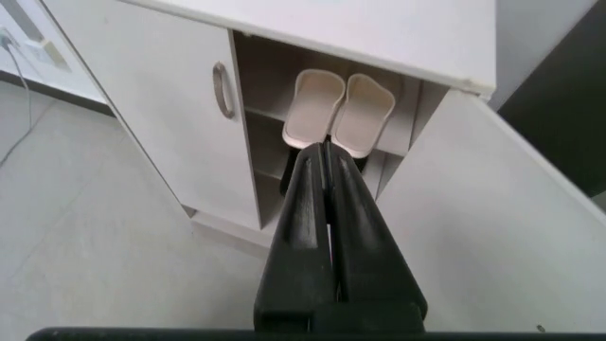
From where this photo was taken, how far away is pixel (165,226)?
Approx. 111.0cm
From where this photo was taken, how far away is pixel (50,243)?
Approx. 108.7cm
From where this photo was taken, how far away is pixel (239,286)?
Approx. 100.9cm
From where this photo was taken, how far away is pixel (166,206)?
Approx. 114.8cm
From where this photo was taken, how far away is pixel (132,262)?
Approx. 104.8cm
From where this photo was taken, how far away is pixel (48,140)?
Approx. 129.0cm
